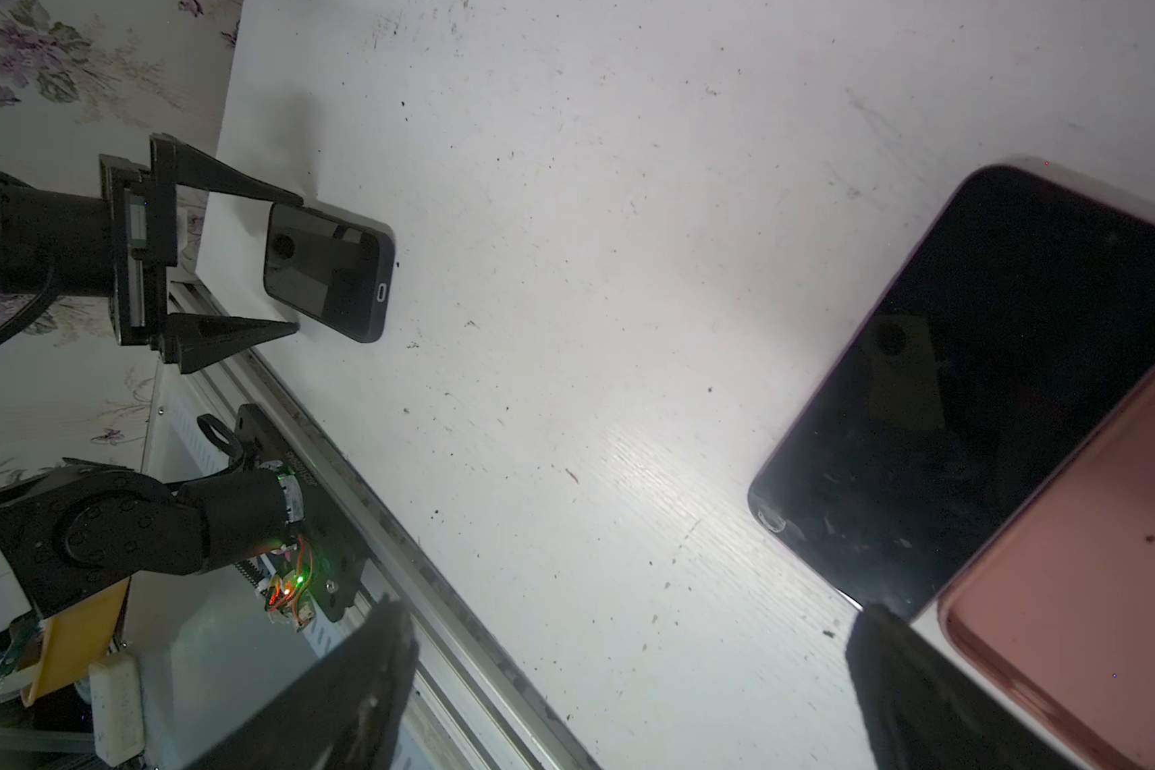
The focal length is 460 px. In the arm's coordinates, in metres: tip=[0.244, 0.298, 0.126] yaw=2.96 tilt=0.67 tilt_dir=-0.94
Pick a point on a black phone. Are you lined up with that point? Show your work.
Black phone: at (330, 259)
Spot straight below the gripper: (756, 488)
Error right in the image ~ -0.304 m
Error up in the image ~ 0.118 m
Image right, in the arm's axes = (cos(yaw), sin(yaw)) = (cos(2.96), sin(2.96)) = (-0.984, 0.181)
Image up, in the arm's axes = (-sin(yaw), cos(yaw)) = (-0.181, -0.984)
Move = error right * image right + error up * image up = -0.304 * (-0.984, 0.181) + 0.118 * (-0.181, -0.984) = (0.278, -0.171) m
Goal = tip + move = (0.244, 0.298) + (0.278, -0.171) = (0.522, 0.127) m
Distance to move = sqrt(0.278**2 + (-0.171)**2) = 0.326 m
Lined up (within 0.02 m)? 0.326 >= 0.02, so no
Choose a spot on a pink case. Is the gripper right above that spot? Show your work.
Pink case: at (1108, 611)
Spot straight below the gripper: (756, 488)
Error right in the image ~ 0.110 m
Error up in the image ~ -0.024 m
Image right, in the arm's axes = (cos(yaw), sin(yaw)) = (cos(2.96), sin(2.96)) = (-0.984, 0.181)
Image up, in the arm's axes = (-sin(yaw), cos(yaw)) = (-0.181, -0.984)
Move = error right * image right + error up * image up = 0.110 * (-0.984, 0.181) + (-0.024) * (-0.181, -0.984) = (-0.104, 0.044) m
Goal = tip + move = (0.244, 0.298) + (-0.104, 0.044) = (0.140, 0.342) m
Distance to move = sqrt((-0.104)**2 + 0.044**2) = 0.113 m
Lined up (within 0.02 m)? 0.113 >= 0.02, so no
